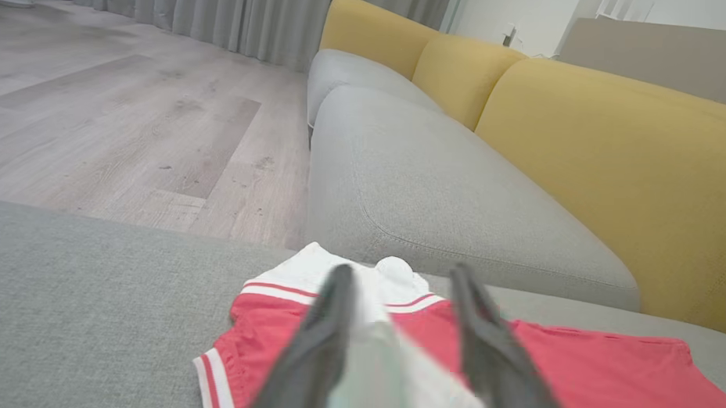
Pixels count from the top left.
the yellow cushion at (642, 158) observed depth: 0.75 m
the wood floor at (95, 119) distance from viewpoint: 1.36 m
which farther point (628, 58) vs point (285, 62): point (285, 62)
camera depth of point (494, 327): 0.08 m
point (433, 52) distance from viewpoint: 2.31 m
spatial distance the yellow cushion at (642, 158) to the wood floor at (95, 119): 1.60 m
